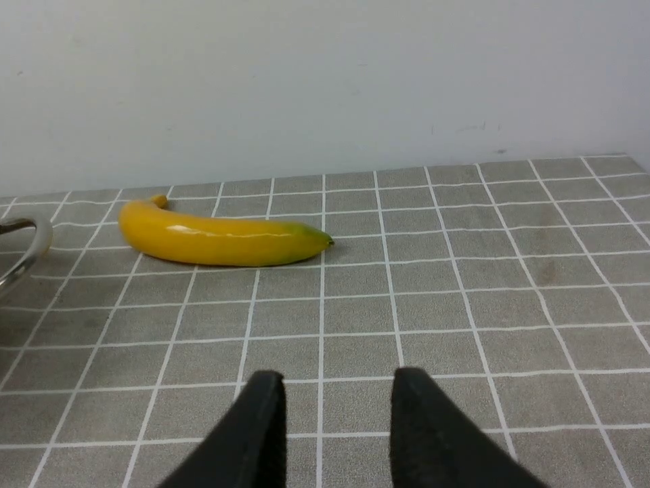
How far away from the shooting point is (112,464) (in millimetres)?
310

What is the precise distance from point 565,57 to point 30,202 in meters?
0.499

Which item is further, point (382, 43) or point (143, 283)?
point (382, 43)

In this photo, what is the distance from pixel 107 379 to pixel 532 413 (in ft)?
0.796

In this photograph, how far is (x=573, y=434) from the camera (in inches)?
12.11

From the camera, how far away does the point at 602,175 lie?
0.546 metres

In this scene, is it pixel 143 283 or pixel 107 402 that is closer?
pixel 107 402

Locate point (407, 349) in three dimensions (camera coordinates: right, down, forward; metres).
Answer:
(0.050, 0.063, 0.369)

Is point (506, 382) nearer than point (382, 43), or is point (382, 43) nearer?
point (506, 382)

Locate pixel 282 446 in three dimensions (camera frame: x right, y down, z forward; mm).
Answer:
(-8, 36, 109)

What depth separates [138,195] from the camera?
58.0 cm

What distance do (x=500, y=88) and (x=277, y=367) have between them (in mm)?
330

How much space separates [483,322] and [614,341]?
0.244 ft

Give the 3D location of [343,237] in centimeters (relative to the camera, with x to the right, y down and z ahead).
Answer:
(1.5, -0.5, 48.9)

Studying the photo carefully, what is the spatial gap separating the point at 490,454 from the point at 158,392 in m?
0.299

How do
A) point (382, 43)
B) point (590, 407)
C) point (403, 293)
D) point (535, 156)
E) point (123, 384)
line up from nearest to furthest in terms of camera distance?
point (590, 407)
point (123, 384)
point (403, 293)
point (382, 43)
point (535, 156)

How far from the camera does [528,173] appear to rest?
1.839ft

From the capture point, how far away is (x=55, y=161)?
58.2cm

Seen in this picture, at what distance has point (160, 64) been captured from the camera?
1.733 ft

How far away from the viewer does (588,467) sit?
290 mm

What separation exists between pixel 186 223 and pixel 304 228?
0.289 feet

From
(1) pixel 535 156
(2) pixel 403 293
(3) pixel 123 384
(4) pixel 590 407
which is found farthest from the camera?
(1) pixel 535 156

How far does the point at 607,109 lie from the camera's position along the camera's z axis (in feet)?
1.819
